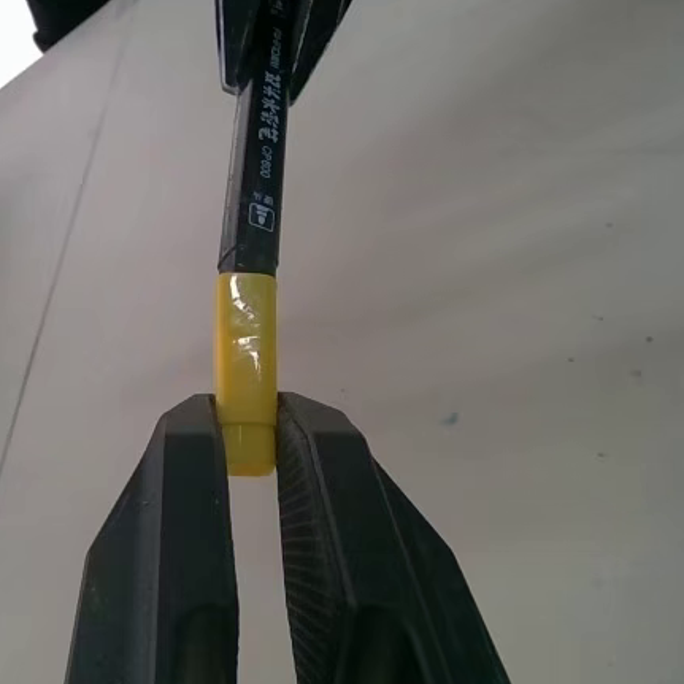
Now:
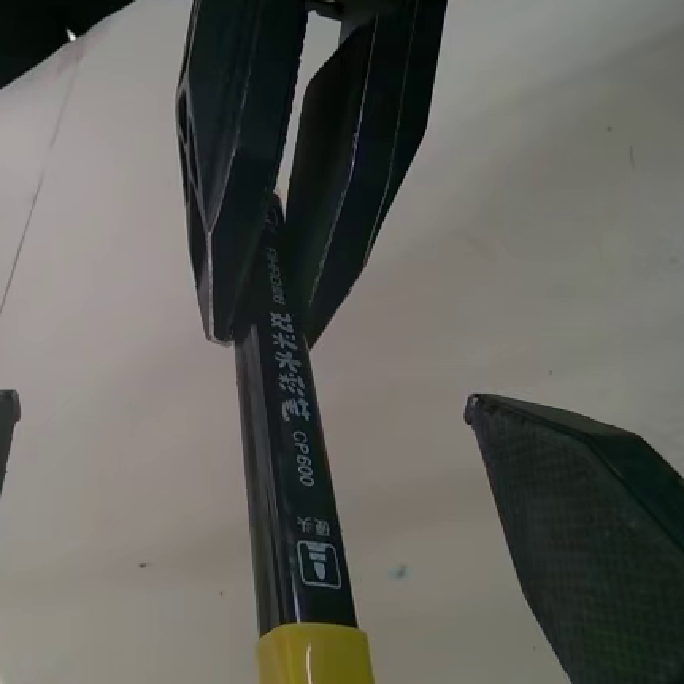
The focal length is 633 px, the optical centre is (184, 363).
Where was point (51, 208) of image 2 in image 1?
[112, 142]
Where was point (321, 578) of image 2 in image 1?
moved
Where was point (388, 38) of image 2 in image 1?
moved
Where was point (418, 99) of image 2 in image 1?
moved
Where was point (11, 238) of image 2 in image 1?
[75, 173]
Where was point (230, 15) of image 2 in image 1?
out of view
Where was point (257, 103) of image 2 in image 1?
moved
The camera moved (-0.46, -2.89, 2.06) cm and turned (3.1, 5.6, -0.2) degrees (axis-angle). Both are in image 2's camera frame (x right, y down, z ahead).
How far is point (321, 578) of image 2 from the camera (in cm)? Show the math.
In image 1: it moved, so can't triangulate
Depth by eye: about 8.9 cm
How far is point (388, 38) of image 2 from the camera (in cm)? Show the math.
In image 1: it moved, so can't triangulate
Depth by eye: about 10.7 cm
